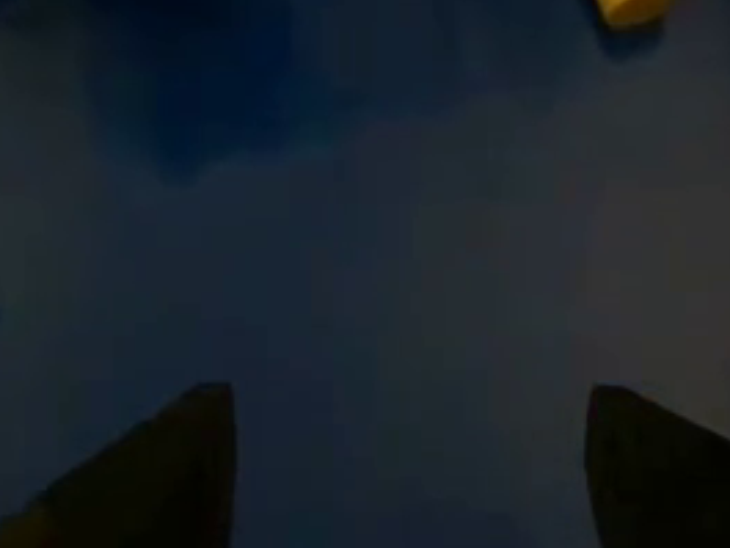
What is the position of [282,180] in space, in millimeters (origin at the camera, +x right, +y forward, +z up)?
(-38, 407, 43)

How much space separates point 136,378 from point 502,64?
215 mm

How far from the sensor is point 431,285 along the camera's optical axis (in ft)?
1.257

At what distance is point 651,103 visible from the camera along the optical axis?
38.3cm

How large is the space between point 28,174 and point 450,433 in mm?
239

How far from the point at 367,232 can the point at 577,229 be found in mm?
89

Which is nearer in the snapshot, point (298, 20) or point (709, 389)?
point (709, 389)

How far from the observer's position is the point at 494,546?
35.0 cm

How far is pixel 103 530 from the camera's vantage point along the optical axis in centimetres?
6.7

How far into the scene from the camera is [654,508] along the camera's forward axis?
89 mm

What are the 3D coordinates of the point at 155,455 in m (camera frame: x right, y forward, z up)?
(-0.019, 0.081, -0.017)

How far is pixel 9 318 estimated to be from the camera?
16.28 inches

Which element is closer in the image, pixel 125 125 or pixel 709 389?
pixel 709 389

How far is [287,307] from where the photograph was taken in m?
0.391

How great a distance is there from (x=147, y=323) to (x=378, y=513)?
0.134 m

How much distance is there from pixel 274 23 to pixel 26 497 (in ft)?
0.807

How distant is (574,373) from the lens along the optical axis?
14.34 inches

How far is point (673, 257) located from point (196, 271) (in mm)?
205

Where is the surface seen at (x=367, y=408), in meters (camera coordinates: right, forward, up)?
(0.001, 0.373, -0.056)

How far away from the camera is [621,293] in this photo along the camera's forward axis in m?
0.368
